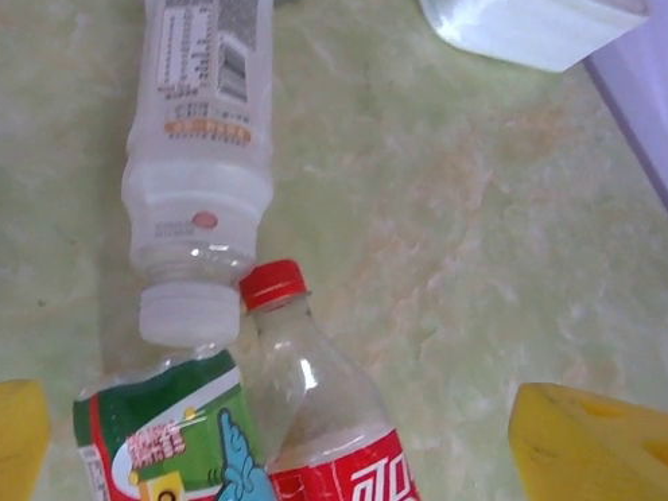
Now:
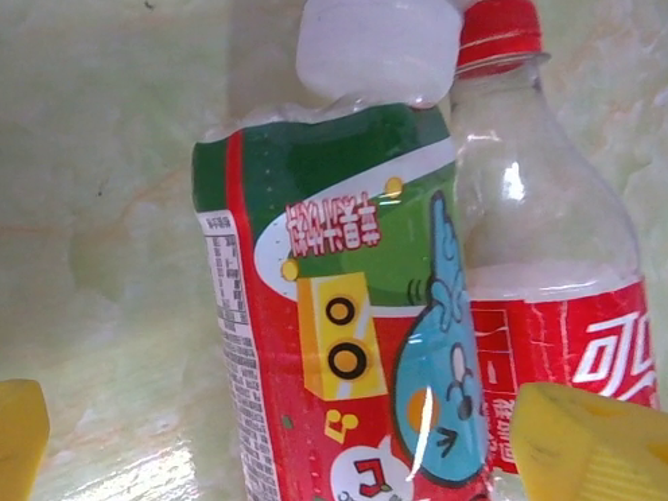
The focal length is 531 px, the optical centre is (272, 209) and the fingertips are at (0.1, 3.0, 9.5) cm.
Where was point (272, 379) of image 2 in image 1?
out of view
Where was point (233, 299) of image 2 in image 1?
out of view
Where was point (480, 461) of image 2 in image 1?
out of view
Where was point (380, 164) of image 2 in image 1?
[180, 400]
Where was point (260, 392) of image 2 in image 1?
out of view
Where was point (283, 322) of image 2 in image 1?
out of view
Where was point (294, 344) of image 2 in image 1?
out of view
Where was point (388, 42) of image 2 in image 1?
[188, 318]
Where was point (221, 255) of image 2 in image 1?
[94, 475]
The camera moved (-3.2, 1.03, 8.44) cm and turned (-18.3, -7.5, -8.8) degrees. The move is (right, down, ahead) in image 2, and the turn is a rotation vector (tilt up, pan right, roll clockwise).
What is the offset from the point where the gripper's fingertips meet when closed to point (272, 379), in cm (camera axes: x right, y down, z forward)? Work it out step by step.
Same point in image 1: out of view, so can't triangulate
Depth by eye ≈ 10.9 cm
Right of the camera = (x − centre x) × depth ÷ focal length = (272 − 272) × 10.9 ÷ 531 = 0.0 cm
Down from the camera = (y − centre y) × depth ÷ focal length = (379 − 209) × 10.9 ÷ 531 = 3.5 cm
Offset = (right, down, depth) − fingertips = (0.0, 3.5, 10.9) − (0.1, 3.0, 9.5) = (-0.1, 0.5, 1.4) cm
Would the fingertips close on that exact spot? maybe
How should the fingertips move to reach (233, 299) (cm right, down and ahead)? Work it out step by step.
Same point in image 1: out of view, so can't triangulate
Depth by eye ≈ 11.3 cm
Right of the camera = (x − centre x) × depth ÷ focal length = (233 − 272) × 11.3 ÷ 531 = -0.8 cm
Down from the camera = (y − centre y) × depth ÷ focal length = (299 − 209) × 11.3 ÷ 531 = 1.9 cm
Offset = (right, down, depth) − fingertips = (-0.8, 1.9, 11.3) − (0.1, 3.0, 9.5) = (-0.9, -1.1, 1.8) cm
Would the fingertips close on that exact spot? no
